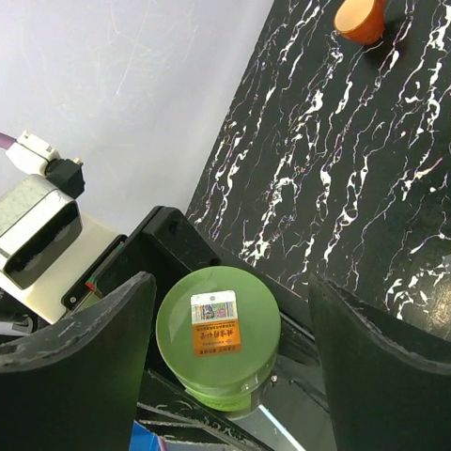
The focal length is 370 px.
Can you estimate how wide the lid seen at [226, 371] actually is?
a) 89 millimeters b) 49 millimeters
b

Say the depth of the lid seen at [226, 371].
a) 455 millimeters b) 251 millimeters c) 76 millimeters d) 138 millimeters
d

